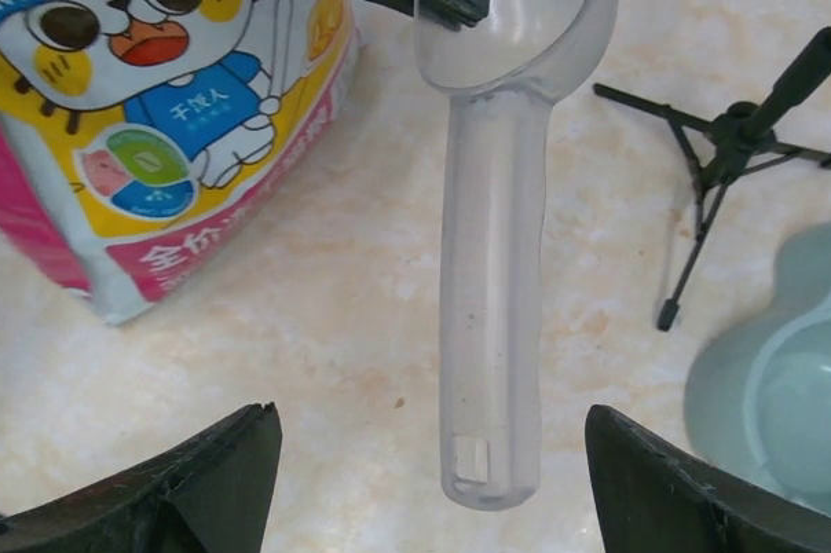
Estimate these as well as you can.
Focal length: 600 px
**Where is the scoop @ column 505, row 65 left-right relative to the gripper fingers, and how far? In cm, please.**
Right 2 cm

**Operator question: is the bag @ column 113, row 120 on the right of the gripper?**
No

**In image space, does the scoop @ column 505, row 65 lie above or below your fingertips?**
Above

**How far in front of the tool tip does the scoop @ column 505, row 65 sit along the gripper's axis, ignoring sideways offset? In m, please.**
Around 0.10 m

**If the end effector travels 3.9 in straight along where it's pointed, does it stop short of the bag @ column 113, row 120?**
Yes

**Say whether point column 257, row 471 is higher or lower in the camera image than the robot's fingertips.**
Lower

